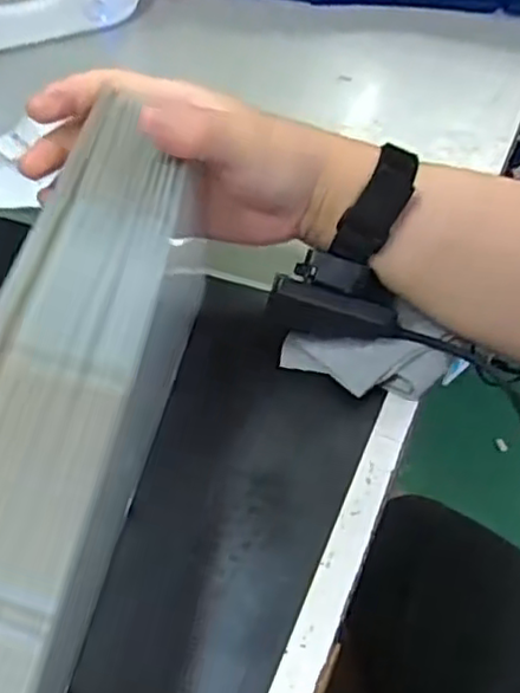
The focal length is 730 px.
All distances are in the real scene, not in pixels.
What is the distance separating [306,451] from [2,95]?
462mm

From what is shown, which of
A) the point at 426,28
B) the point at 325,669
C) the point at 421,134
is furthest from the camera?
the point at 426,28

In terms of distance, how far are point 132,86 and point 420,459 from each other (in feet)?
1.315

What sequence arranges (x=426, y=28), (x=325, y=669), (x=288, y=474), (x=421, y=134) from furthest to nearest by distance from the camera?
(x=426, y=28) > (x=421, y=134) > (x=288, y=474) > (x=325, y=669)

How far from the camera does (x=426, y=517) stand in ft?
2.663

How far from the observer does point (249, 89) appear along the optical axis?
2.140 feet

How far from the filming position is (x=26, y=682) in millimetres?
207

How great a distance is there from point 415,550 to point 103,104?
1.908ft

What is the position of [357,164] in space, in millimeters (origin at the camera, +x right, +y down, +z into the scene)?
(49, -90, 424)

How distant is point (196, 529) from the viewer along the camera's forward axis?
1.212 ft

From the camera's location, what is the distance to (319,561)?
1.193 ft

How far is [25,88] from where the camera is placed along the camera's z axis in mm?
681

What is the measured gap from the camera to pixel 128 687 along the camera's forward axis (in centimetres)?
32.0

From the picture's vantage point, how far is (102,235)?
0.338 meters

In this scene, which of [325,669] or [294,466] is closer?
[325,669]

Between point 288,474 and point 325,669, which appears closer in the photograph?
point 325,669

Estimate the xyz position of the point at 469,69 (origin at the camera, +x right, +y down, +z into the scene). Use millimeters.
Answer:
(159, -205, 648)

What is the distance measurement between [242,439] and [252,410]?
20 mm

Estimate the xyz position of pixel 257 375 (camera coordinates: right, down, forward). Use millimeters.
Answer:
(-3, 21, 443)

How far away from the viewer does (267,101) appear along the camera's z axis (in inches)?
25.43

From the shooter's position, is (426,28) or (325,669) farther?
(426,28)

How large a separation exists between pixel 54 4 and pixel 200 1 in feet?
0.433

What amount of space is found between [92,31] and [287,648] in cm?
54.3
